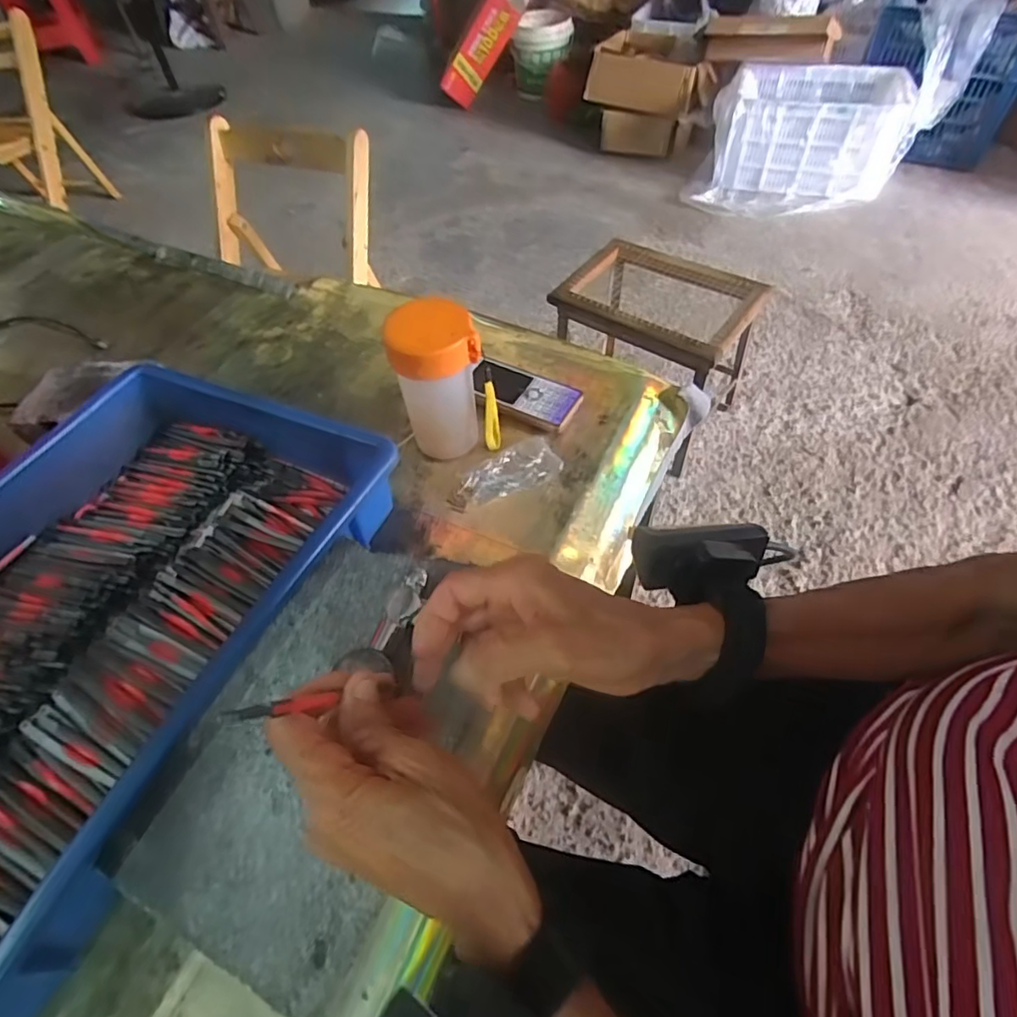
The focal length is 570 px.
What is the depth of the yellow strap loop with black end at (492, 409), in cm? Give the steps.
Edges: (486, 368), (495, 451)
Actual size across the line of sight ≈ 7.3 cm
Size in pixels = √((495 − 486)² + (451 − 368)²) = 83 px
Depth = focal length × actual size ÷ size in pixels = 570 × 7.3 ÷ 83 = 50.1 cm
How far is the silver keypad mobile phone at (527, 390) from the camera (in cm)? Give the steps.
Edges: (473, 375), (575, 411)
Actual size across the line of sight ≈ 10.8 cm
Size in pixels = √((575 − 473)² + (411 − 375)²) = 108 px
Depth = focal length × actual size ÷ size in pixels = 570 × 10.8 ÷ 108 = 57.0 cm
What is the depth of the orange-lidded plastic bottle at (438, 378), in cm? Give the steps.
Edges: (414, 298), (466, 454)
Actual size across the line of sight ≈ 14.0 cm
Size in pixels = √((466 − 414)² + (454 − 298)²) = 164 px
Depth = focal length × actual size ÷ size in pixels = 570 × 14.0 ÷ 164 = 48.7 cm
